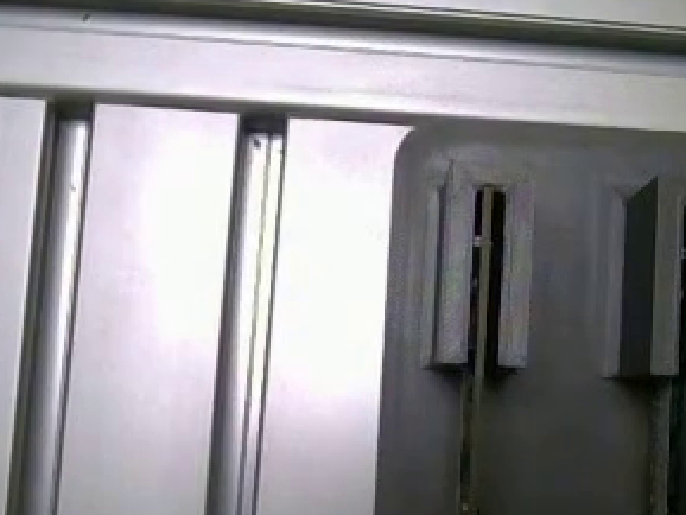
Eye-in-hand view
<question>What is the direct line distance between the grey holder at 575,482 and the ram at 468,459? A rough figure will do.</question>
<answer>2cm</answer>
<question>What is the direct line distance between the surface at 589,202 and the surface at 164,236? A rough figure will do.</question>
<answer>8cm</answer>
<question>What is the direct line distance between the surface at 126,88 and the surface at 464,331? A rough figure will do.</question>
<answer>9cm</answer>
<question>What is the direct line distance between the surface at 563,506 and the surface at 580,67? A rough figure will do.</question>
<answer>9cm</answer>
<question>What is the depth value of the surface at 580,67? A rough figure will do.</question>
<answer>19cm</answer>
